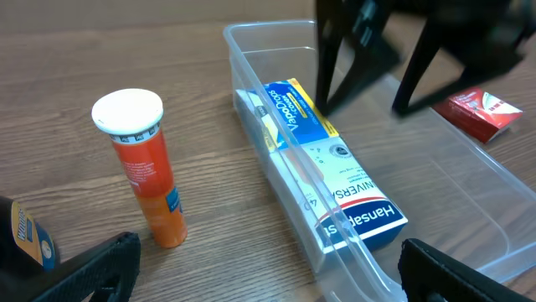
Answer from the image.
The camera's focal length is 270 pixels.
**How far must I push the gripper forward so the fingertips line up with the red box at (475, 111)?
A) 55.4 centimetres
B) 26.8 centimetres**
B) 26.8 centimetres

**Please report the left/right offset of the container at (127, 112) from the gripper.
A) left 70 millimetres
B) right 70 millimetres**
A) left 70 millimetres

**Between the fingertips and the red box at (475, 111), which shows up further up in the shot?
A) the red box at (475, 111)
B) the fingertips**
A) the red box at (475, 111)

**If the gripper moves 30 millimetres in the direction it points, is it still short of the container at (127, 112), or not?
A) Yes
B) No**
A) Yes

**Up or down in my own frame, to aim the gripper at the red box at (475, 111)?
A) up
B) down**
B) down

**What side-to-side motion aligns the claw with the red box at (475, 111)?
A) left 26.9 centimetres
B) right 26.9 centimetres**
B) right 26.9 centimetres

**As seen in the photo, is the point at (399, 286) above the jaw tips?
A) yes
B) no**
B) no

